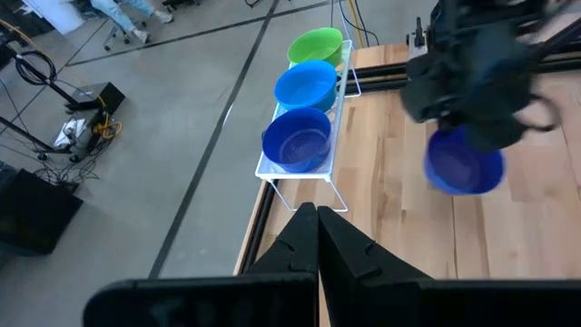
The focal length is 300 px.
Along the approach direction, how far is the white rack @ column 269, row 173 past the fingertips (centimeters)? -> 37 cm more.
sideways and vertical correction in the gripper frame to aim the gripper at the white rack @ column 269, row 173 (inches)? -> Move 2 in left and 5 in down.
